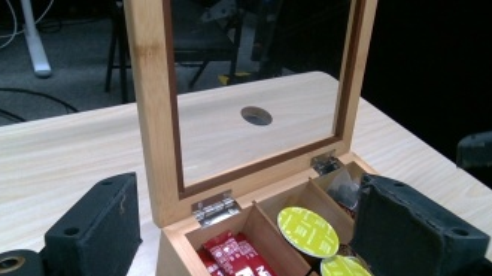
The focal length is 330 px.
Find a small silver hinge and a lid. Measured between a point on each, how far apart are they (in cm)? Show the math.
Small silver hinge: pixel (216, 208), depth ≈ 25.6 cm
Lid: pixel (215, 154), depth ≈ 24.9 cm
Offset in the image plane ≈ 4.2 cm
Depth offset = 25.6 − 24.9 = 0.7 cm
Distance = √(offset in the image plane² + depth offset²) = √(4.2² + 0.7²) = 4.3 cm
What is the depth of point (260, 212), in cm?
26.4
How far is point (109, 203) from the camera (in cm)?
8.7
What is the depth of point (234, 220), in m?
0.27
